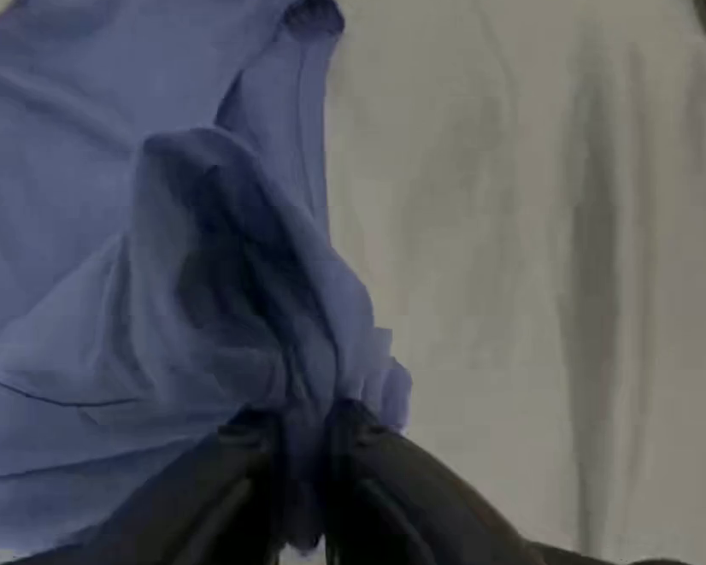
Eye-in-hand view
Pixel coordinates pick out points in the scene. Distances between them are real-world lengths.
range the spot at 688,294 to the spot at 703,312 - 0.01 metres
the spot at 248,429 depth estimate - 0.09 metres
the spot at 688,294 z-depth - 0.17 metres
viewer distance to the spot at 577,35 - 0.22 metres
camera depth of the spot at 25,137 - 0.23 metres
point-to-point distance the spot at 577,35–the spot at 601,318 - 0.16 metres
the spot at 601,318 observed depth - 0.17 metres
